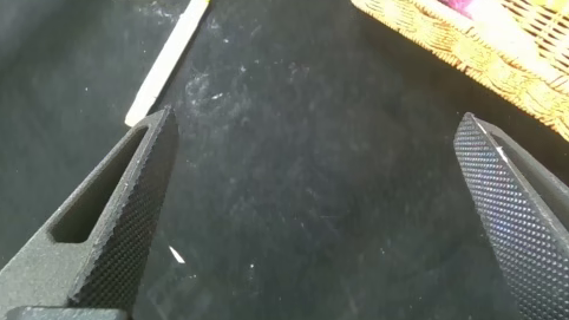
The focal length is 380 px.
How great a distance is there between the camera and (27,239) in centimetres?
41.8

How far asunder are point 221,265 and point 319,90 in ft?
0.561

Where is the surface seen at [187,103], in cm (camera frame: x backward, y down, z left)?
(-37.7, -5.6, 9.6)

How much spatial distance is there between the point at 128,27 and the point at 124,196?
0.399m

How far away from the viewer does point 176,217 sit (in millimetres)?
356

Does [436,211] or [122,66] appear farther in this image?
[122,66]

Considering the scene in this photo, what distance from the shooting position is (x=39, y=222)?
41.6 centimetres

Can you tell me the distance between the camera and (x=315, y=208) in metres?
0.310

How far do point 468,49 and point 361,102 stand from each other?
0.292 feet

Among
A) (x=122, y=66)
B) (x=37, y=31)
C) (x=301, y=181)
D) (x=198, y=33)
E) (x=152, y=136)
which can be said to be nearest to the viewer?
(x=152, y=136)

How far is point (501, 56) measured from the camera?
21.9 cm

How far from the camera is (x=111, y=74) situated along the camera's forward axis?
423 mm

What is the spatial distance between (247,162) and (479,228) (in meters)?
0.189

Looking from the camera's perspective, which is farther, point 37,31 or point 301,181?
point 37,31

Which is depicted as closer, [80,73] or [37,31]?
[80,73]

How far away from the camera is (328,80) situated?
12.89 inches

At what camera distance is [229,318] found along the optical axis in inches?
12.52

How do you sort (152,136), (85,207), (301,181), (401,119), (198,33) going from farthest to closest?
1. (198,33)
2. (301,181)
3. (401,119)
4. (152,136)
5. (85,207)

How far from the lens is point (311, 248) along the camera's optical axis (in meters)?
0.305

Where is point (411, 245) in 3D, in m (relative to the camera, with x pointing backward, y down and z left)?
(-0.278, 0.061, -0.091)

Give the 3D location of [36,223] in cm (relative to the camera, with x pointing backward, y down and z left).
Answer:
(-41.7, 6.9, 26.9)

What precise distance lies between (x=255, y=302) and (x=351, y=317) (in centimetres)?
7.7

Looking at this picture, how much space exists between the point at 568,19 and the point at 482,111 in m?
0.086
